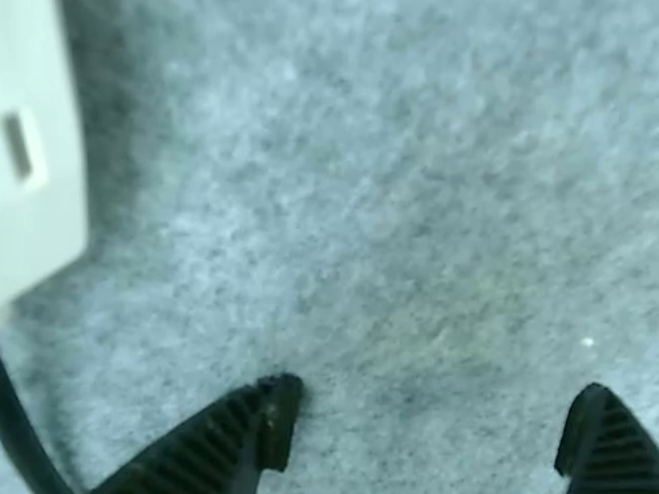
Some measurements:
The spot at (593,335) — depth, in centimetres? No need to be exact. That's 12 cm.
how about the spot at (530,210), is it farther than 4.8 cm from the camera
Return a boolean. true
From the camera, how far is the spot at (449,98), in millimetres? I'd estimate 83 mm.
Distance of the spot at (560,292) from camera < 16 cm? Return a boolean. true
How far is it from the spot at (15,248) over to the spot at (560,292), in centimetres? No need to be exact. Just about 9 cm.
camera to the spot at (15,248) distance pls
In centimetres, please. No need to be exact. That's 6 cm.
